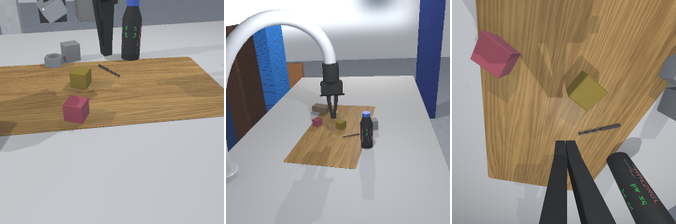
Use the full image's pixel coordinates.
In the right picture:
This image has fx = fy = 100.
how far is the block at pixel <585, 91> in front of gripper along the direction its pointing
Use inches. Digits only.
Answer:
1.3
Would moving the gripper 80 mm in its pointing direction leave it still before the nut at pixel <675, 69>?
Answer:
no
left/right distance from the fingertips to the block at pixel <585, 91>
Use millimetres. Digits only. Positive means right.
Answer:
25
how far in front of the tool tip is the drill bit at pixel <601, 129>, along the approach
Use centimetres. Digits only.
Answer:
6.7
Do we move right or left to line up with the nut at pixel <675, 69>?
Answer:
right
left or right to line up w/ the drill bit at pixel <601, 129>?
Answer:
right
